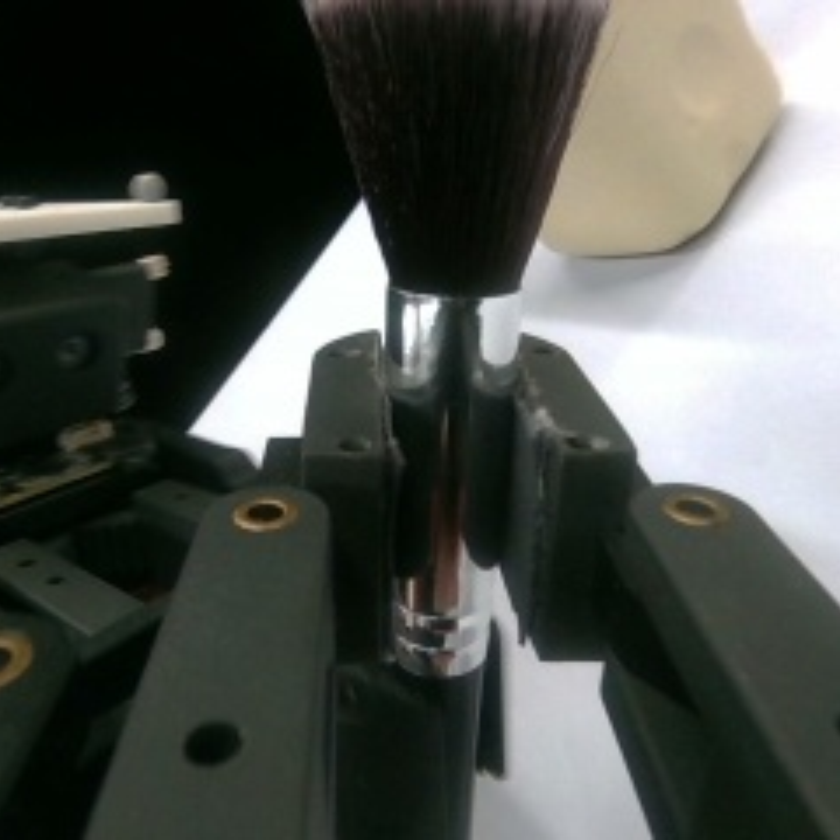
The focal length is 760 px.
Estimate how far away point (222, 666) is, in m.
0.06
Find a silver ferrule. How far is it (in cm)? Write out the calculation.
Position in the image: (449, 334)
Endpoints: (453, 299), (453, 673)
Size in pixels = 673 − 299 = 374 px
True size ≈ 4.5 cm
Distance from the camera = focal length × true size / size in pixels = 760 × 4.5 / 374 = 9.1 cm
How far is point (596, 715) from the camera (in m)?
0.19
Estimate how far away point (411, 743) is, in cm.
7.9
